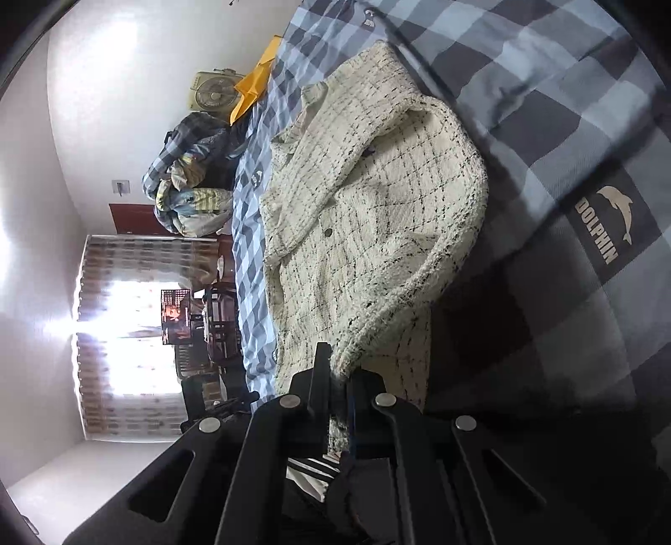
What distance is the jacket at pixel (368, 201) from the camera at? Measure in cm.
roughly 31 centimetres

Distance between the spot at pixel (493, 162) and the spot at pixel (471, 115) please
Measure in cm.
roughly 6 centimetres

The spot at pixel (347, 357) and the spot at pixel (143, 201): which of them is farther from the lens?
the spot at pixel (143, 201)

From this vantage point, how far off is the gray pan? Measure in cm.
no gray pan in this image

